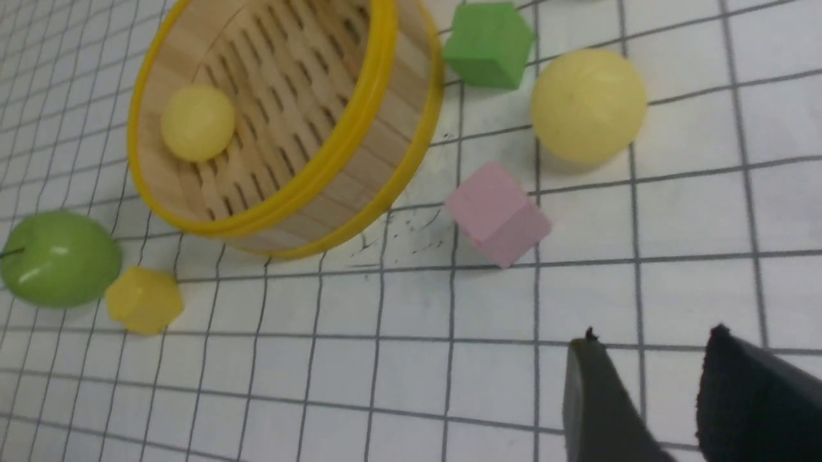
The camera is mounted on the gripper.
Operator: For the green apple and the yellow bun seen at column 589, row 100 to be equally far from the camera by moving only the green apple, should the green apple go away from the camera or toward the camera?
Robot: Toward the camera
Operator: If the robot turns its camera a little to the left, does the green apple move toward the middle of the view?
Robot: Yes
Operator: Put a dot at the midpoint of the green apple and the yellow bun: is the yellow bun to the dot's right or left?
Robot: Right
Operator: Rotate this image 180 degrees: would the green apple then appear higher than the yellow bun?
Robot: Yes
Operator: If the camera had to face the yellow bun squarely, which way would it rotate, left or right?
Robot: Right
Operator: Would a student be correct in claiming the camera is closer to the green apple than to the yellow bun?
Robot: No
